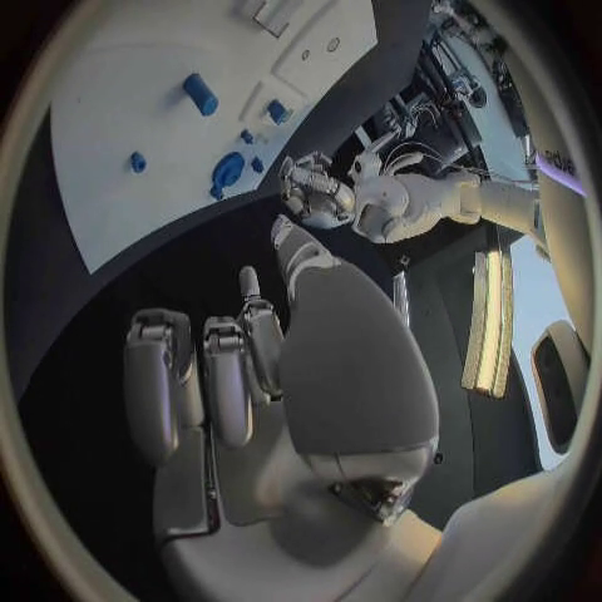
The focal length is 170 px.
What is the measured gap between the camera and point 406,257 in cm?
219.4

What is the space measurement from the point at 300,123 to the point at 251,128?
0.427 ft

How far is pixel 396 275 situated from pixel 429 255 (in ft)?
1.890

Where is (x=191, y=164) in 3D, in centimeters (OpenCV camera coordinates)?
(-14.0, -14.5, 17.1)

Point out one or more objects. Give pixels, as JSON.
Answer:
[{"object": "board", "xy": [126, 88]}]

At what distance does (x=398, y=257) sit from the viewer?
2.253 m

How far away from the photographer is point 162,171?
0.447 feet

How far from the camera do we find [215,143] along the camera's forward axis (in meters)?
0.175

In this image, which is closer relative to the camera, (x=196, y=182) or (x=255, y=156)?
(x=196, y=182)

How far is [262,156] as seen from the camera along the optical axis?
0.291 m

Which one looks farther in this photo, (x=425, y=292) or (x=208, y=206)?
(x=425, y=292)

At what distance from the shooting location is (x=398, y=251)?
221.8 centimetres

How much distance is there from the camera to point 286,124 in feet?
0.818

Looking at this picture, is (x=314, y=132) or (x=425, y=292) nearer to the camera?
(x=314, y=132)

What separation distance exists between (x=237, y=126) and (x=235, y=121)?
0.011 m

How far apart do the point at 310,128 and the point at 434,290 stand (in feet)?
7.089

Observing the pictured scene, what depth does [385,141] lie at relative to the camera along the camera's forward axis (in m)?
1.051

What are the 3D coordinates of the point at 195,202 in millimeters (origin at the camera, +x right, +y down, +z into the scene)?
(-177, -137, 243)
